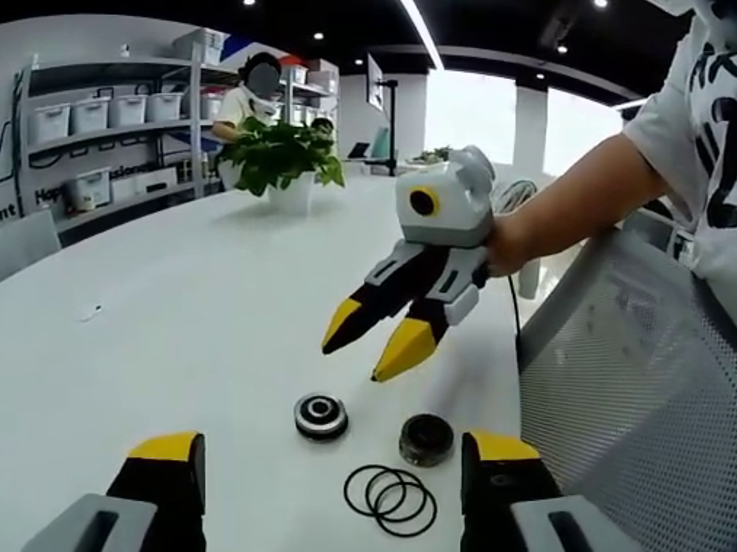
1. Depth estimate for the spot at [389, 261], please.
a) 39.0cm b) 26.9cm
b
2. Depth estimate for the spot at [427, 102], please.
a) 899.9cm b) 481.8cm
b
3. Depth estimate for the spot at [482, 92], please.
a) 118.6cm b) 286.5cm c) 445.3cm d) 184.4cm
c
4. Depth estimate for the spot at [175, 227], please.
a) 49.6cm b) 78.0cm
b
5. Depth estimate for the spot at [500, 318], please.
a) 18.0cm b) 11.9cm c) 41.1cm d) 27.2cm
c
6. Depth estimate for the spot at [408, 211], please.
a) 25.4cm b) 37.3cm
a
